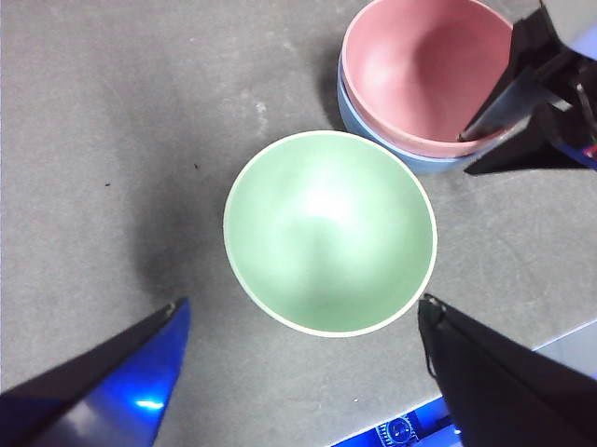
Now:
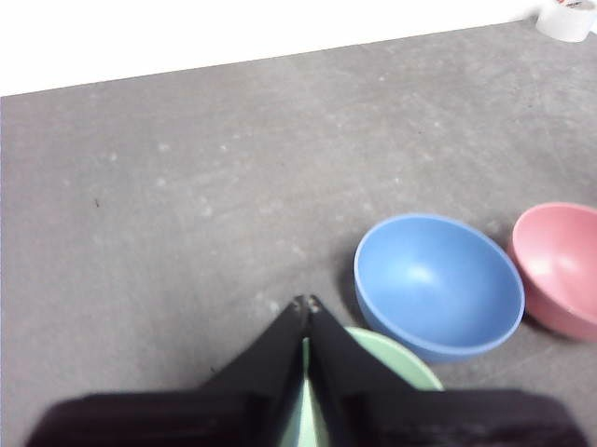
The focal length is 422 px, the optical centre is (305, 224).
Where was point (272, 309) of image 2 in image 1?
[259, 110]
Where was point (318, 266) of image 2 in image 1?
[310, 67]
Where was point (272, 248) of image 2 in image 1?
[260, 40]
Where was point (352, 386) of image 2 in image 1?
on the gripper
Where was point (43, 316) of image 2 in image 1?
[7, 96]
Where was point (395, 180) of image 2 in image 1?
out of view
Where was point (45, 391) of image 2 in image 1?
[21, 173]
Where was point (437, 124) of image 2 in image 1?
out of view
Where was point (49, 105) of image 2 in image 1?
out of view
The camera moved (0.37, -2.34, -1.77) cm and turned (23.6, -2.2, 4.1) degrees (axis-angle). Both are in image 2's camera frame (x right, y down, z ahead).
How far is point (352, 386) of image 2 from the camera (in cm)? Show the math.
In image 1: it moves with the camera, so can't triangulate
Depth ≈ 7.9 cm
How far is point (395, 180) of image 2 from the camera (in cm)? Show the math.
In image 1: out of view, so can't triangulate
Depth ≈ 58.2 cm
